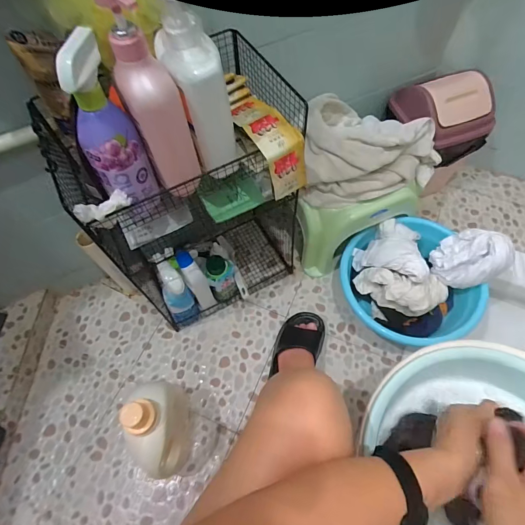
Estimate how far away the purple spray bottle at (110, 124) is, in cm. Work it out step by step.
Endpoints: (66, 40), (145, 217)
Physical size ≈ 24.5 cm
Apparent size = √((145 - 66)² + (217 - 40)²) = 194 px
Focal length ≈ 350 px
Depth = focal length · physical size / apparent size = 350 · 24.5 / 194 = 44.2 cm
